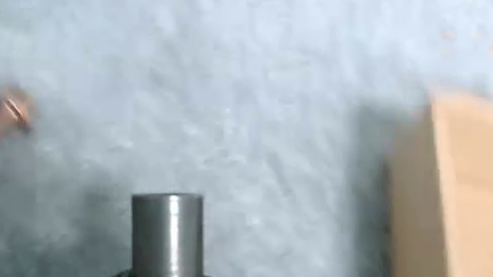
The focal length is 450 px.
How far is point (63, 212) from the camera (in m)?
0.178
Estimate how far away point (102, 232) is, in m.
0.176
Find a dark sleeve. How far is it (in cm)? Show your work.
Location: (166, 257)
Edges: (132, 265), (203, 265)
Apparent span = 203 − 132 = 71 px
True span ≈ 1.8 cm
Depth = focal length × true span ÷ apparent span = 450 × 1.8 ÷ 71 = 11.4 cm
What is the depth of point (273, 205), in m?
0.195
